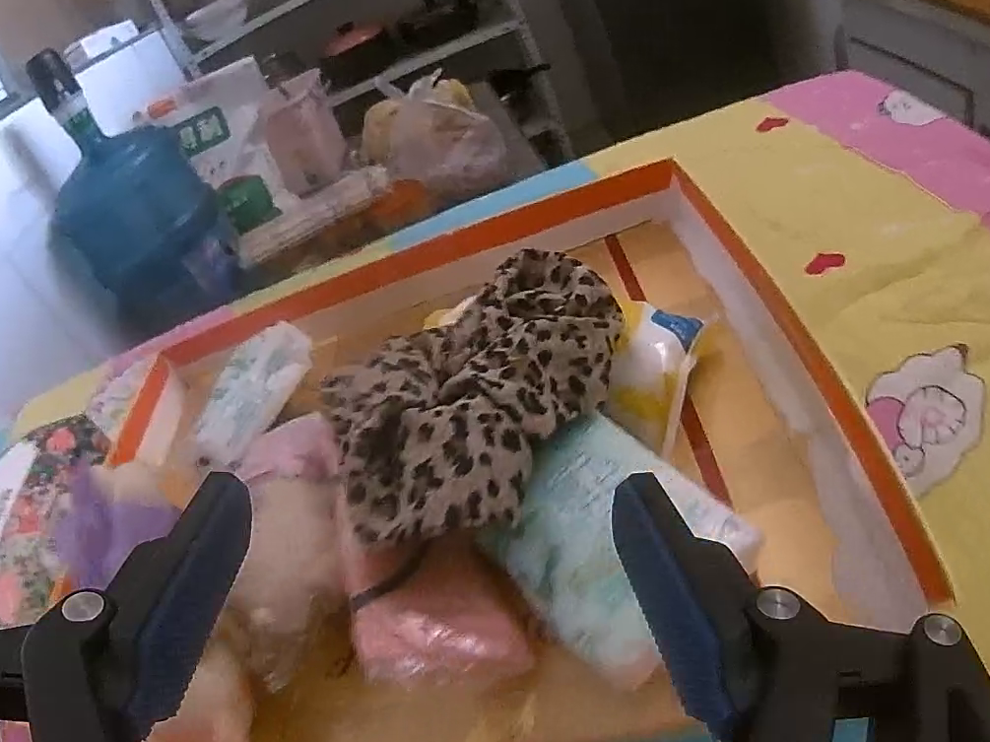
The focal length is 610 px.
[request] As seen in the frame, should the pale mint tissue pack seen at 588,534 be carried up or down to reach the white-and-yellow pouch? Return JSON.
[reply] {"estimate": "up"}
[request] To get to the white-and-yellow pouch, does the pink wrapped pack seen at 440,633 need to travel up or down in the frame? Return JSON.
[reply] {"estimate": "up"}
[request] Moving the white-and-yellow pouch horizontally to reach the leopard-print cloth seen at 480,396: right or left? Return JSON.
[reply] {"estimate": "left"}
